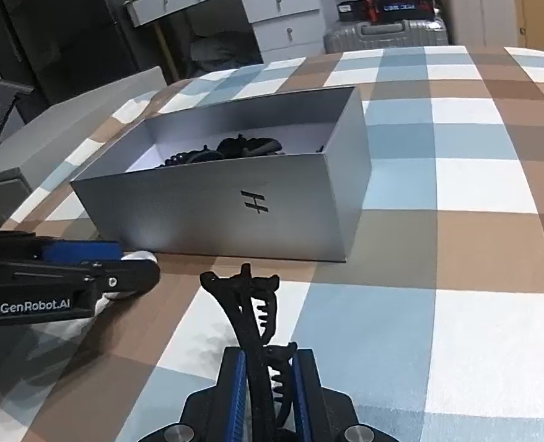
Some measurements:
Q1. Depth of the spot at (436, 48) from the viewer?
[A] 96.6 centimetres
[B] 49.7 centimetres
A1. B

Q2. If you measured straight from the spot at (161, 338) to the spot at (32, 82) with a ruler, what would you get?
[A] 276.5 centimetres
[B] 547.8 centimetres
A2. A

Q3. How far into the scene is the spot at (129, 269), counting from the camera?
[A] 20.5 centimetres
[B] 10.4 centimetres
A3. A

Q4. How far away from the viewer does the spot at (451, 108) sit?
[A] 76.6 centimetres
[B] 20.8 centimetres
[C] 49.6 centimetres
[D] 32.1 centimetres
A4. D

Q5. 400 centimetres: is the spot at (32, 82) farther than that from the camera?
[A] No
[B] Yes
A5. A

